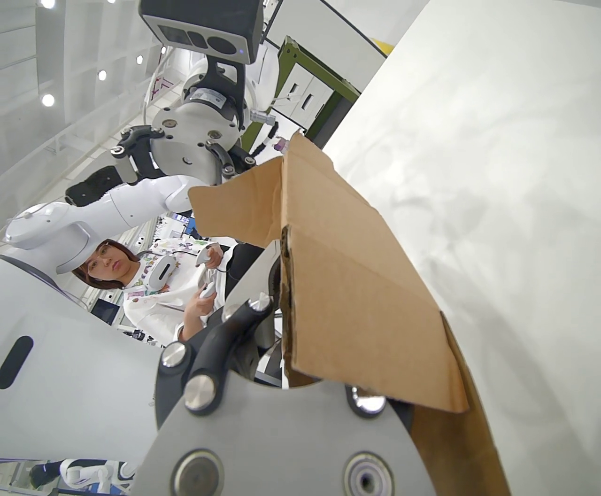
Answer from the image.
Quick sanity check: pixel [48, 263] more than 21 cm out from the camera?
Yes
